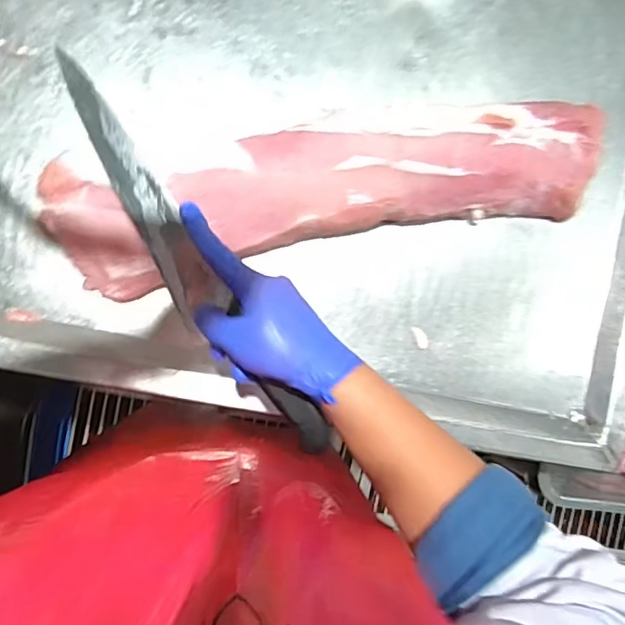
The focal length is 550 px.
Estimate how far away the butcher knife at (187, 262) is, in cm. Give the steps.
Edge pixels: (55, 51), (327, 448)
Actual size across the line of sight ≈ 37.5 cm
Size in pixels = √((327 − 55)² + (448 − 51)²) = 481 px
Depth = focal length × actual size / size in pixels = 550 × 37.5 / 481 = 42.9 cm
